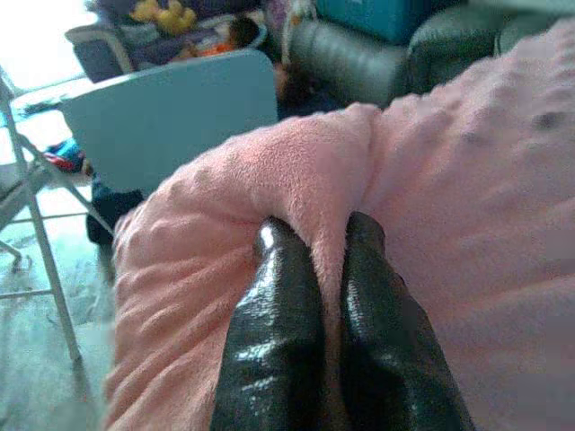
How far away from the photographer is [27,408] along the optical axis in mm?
868

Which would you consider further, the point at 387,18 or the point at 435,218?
the point at 387,18

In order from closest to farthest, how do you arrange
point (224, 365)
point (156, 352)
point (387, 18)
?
point (224, 365)
point (156, 352)
point (387, 18)

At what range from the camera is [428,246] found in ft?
0.34

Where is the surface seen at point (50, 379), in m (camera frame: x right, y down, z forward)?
(-0.609, 0.413, 0.908)

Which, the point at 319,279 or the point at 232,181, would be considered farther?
the point at 232,181

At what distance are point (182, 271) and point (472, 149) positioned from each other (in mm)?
104

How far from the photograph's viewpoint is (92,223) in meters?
1.12

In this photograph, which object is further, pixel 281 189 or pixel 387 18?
pixel 387 18

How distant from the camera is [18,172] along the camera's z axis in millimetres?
829

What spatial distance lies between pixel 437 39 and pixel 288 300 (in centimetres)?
93.7

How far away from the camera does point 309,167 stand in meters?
0.09

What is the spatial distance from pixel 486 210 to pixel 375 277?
60mm

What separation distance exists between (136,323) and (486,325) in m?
0.10

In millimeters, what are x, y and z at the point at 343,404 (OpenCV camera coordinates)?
(9, 33, 63)

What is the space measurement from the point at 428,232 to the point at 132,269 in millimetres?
103

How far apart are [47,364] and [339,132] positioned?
113.8 cm

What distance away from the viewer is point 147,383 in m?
0.10

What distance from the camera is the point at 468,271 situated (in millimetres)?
96

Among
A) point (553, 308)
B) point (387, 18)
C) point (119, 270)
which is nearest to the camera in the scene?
point (553, 308)

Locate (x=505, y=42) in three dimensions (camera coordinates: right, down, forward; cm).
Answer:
(42.5, -34.5, 71.7)

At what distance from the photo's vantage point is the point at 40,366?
93.7cm

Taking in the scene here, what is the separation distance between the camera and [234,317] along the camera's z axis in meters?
0.07
